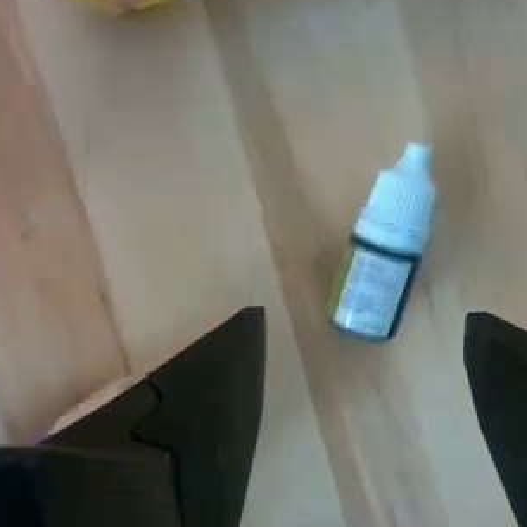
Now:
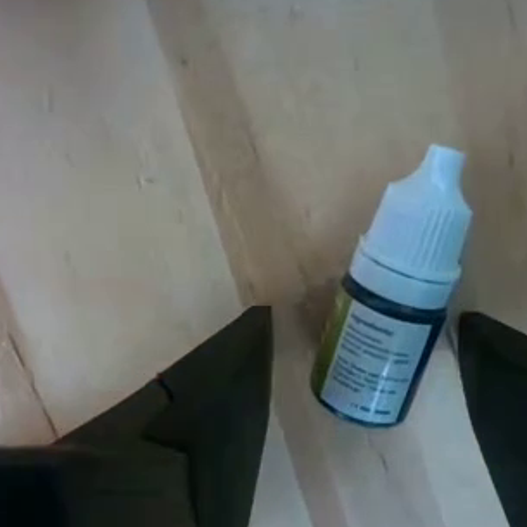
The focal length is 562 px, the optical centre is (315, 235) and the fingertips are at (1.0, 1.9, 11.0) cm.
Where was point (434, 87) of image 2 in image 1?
[408, 105]
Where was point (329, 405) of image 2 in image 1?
[338, 324]
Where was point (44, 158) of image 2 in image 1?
[137, 159]
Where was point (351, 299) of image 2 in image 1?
[355, 250]
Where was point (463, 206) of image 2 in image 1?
[430, 184]
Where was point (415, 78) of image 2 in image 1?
[395, 100]
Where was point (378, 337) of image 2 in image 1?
[374, 274]
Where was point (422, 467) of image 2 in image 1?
[405, 385]
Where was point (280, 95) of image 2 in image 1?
[303, 112]
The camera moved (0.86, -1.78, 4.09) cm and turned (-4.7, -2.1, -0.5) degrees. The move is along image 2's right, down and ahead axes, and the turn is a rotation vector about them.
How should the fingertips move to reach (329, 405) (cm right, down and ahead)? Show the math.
Match in image 1: (338, 324)
Lens distortion: small
Corrected for the turn = (338, 324) rotated by (4.7, 2.1, 0.5) degrees = (358, 278)
Shift in y = 278 − 405 = -127 px
Pixels from centre = 278 − 235 = 43 px
Depth = (focal length × move down − pixels from centre × move ahead) ÷ shift = (562 × (-1.78) − 43 × 4.09) ÷ (-127) = (-1000.36 − 175.87) ÷ (-127) = -1176.23 ÷ (-127) = 9.3 cm
Right of the camera = (x − centre x) × depth ÷ focal length = (329 − 315) × 9.3 ÷ 562 = 0.2 cm
Down from the camera = (y − centre y) × depth ÷ focal length = (405 − 235) × 9.3 ÷ 562 = 2.8 cm
Offset = (right, down, depth) − fingertips = (0.2, 2.8, 9.3) − (1.0, 1.9, 11.0) = (-0.8, 0.9, -1.7) cm
Is that point where the fingertips would close? yes
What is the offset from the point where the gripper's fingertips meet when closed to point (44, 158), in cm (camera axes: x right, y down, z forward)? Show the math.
Match in image 1: (137, 159)
Lens distortion: small
Corrected for the turn = (137, 159) rotated by (4.7, 2.1, 0.5) degrees = (158, 111)
Shift in x = 158 − 44 = 114 px
Pixels from centre = 158 − 315 = -157 px
Depth = (focal length × move right − pixels from centre × move ahead) ÷ shift = (562 × 0.86 − (-157) × 4.09) ÷ 114 = (483.32 − (-642.13)) ÷ 114 = 1125.45 ÷ 114 = 9.9 cm
Right of the camera = (x − centre x) × depth ÷ focal length = (44 − 315) × 9.9 ÷ 562 = -4.8 cm
Down from the camera = (y − centre y) × depth ÷ focal length = (158 − 235) × 9.9 ÷ 562 = -1.4 cm
Offset = (right, down, depth) − fingertips = (-4.8, -1.4, 9.9) − (1.0, 1.9, 11.0) = (-5.8, -3.3, -1.1) cm
Is that point where the fingertips would close? no
